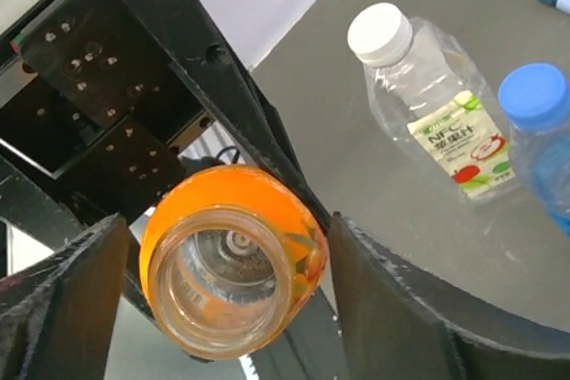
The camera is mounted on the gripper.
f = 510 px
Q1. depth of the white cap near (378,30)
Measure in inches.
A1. 13.3 in

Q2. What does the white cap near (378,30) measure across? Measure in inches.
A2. 1.5 in

